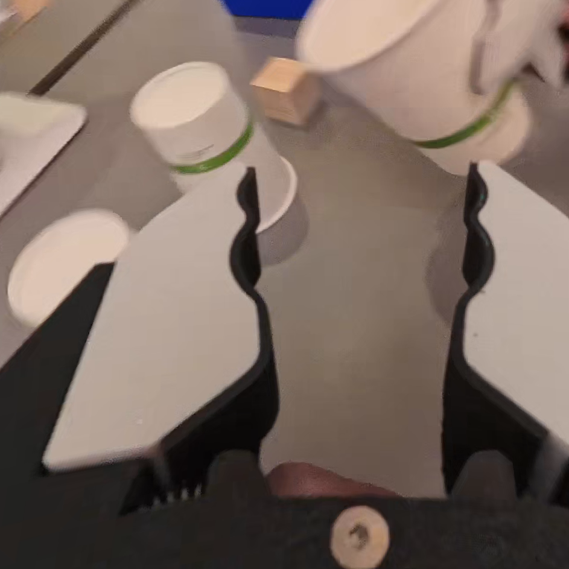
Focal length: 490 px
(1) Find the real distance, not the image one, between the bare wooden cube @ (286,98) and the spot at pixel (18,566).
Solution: 383 mm.
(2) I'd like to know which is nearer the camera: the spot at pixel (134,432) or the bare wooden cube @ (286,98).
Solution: The spot at pixel (134,432).
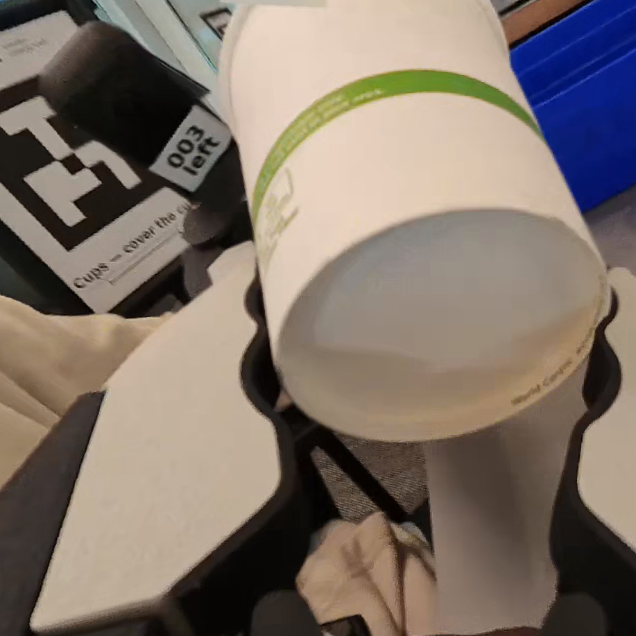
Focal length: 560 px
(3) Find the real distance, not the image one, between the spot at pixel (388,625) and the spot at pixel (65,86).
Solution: 337 mm.
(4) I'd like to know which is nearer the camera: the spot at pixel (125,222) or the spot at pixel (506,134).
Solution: The spot at pixel (506,134).
